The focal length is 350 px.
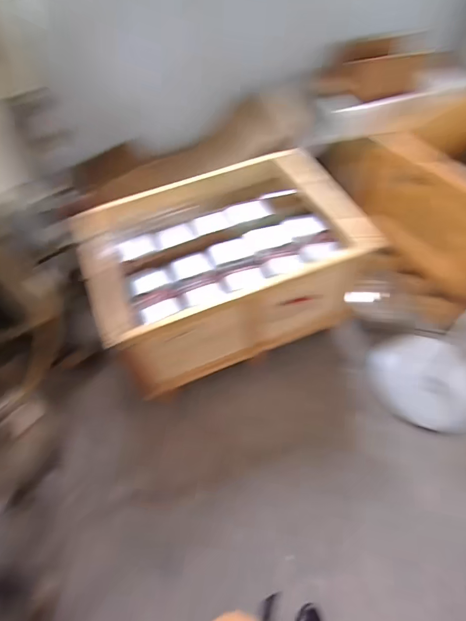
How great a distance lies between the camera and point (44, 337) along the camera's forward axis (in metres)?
1.02

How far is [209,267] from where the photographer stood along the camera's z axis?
1.36m

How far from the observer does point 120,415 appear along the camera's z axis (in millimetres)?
1601

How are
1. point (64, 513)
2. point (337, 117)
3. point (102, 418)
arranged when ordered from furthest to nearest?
point (337, 117) > point (102, 418) > point (64, 513)

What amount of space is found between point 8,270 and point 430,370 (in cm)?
157.5

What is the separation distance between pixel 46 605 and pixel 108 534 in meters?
0.23

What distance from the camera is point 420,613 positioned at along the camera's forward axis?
109.8 cm

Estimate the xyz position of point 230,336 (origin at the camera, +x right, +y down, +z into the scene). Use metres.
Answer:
(-0.011, 0.102, 1.373)

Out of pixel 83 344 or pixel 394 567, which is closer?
pixel 394 567

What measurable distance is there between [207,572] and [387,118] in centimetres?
180.8

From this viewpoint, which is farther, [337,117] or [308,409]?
[337,117]

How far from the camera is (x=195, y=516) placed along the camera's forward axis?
1298mm

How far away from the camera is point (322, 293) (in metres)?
1.37

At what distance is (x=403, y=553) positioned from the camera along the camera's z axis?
1195 mm

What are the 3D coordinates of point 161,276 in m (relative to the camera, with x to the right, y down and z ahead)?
(-0.271, -0.127, 1.334)

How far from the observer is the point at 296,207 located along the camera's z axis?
1473mm

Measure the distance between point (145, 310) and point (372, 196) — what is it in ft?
3.43

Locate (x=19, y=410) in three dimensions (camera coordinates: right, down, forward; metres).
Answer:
(-0.620, 0.290, 1.025)

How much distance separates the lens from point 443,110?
1.28m

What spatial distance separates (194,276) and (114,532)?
0.94 m

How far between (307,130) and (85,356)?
1486 mm

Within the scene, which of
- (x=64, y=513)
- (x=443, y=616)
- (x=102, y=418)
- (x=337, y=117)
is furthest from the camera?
(x=337, y=117)
